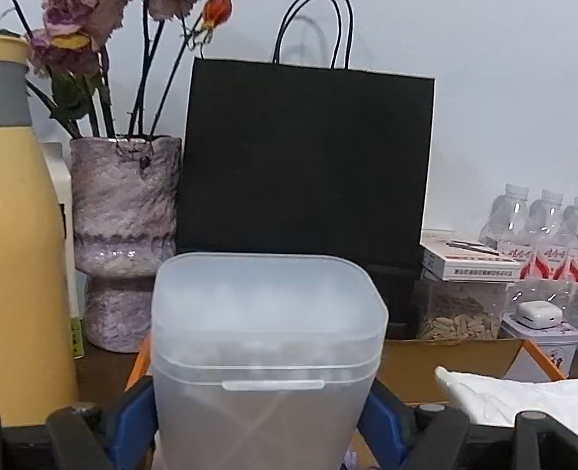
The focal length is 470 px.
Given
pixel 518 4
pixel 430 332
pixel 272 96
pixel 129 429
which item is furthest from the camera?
pixel 518 4

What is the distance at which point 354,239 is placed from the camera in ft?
1.579

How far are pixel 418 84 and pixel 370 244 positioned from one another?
173mm

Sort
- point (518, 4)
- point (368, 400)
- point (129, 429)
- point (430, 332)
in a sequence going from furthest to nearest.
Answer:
point (518, 4) > point (430, 332) > point (368, 400) > point (129, 429)

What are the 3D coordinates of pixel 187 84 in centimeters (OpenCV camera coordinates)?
(-12.1, -18.6, 54.2)

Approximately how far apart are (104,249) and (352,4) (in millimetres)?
417

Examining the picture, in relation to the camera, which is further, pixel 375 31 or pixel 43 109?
pixel 375 31

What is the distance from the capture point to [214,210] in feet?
1.558

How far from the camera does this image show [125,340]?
49.3 centimetres

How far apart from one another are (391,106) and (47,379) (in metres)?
0.396

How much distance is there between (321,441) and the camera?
120mm

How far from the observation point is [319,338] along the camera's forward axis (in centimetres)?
10.9

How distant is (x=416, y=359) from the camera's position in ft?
1.223

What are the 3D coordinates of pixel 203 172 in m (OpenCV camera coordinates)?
(-0.086, -0.064, 0.469)

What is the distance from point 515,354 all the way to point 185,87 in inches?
18.41

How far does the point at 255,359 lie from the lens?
0.352 feet

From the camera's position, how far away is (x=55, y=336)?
0.975 ft

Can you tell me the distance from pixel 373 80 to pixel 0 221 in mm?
364

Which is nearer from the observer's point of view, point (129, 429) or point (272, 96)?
point (129, 429)

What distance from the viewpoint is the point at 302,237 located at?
0.481m

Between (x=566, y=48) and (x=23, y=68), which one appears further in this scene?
(x=566, y=48)

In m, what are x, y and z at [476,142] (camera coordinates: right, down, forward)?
(0.249, -0.125, 0.580)

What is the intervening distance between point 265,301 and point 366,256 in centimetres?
38.0
